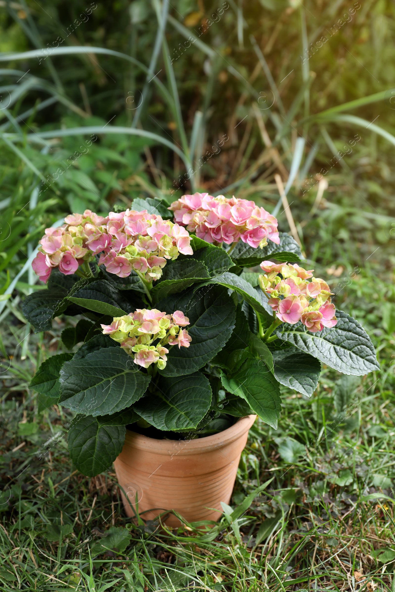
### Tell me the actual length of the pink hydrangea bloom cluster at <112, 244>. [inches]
about 7.3 inches

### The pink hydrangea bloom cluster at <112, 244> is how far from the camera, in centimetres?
about 76.8 centimetres

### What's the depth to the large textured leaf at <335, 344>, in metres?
about 0.800 metres

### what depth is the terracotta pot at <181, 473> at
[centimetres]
about 83.0 centimetres

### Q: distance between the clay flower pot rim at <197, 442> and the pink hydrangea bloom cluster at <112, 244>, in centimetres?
about 27.5 centimetres

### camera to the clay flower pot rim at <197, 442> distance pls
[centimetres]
about 80.9 centimetres

